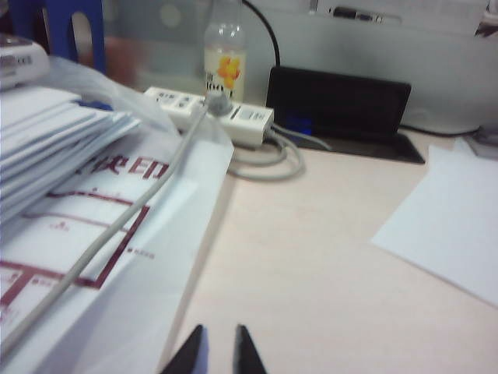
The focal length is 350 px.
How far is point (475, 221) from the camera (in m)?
0.41
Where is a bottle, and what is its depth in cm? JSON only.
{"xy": [223, 35], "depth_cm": 50.2}
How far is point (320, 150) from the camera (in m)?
0.53
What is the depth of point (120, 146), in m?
0.39
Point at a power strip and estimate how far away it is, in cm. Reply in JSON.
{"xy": [246, 124], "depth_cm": 47.1}
